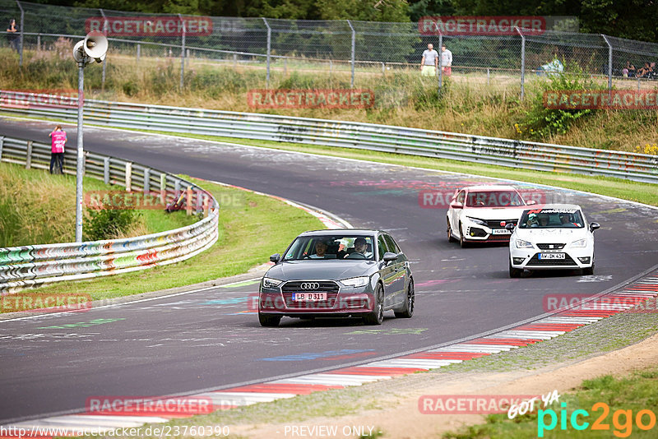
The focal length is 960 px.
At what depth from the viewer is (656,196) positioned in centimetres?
3148

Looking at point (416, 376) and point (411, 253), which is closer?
point (416, 376)

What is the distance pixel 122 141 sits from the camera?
4344 centimetres

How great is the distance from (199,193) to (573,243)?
1398 centimetres

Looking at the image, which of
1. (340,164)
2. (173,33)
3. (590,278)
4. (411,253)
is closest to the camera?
(590,278)

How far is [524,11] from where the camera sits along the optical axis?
62.1 m

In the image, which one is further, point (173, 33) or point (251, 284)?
point (173, 33)

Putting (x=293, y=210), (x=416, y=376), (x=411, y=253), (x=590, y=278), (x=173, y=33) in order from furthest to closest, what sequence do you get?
(x=173, y=33) > (x=293, y=210) > (x=411, y=253) > (x=590, y=278) > (x=416, y=376)

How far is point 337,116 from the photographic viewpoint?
46.5 meters

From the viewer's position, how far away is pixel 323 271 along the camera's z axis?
1338cm

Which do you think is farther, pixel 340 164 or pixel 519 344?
pixel 340 164

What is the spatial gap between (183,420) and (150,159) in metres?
32.5

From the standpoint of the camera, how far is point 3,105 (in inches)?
1976

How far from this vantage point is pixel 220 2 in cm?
7062

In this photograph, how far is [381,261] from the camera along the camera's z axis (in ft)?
46.1

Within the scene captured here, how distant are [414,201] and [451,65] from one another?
14.0 meters

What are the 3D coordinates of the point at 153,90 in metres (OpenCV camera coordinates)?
(-9.32, -6.83, 50.88)

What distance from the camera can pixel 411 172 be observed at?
36250 millimetres

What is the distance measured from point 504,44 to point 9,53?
1102 inches

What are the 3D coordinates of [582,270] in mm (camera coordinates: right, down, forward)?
(5146, 1026, 19438)

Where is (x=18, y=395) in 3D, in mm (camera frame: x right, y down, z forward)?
(-2787, 1583, 8602)

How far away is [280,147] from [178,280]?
75.3 ft

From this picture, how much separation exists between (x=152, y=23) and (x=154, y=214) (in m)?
21.3
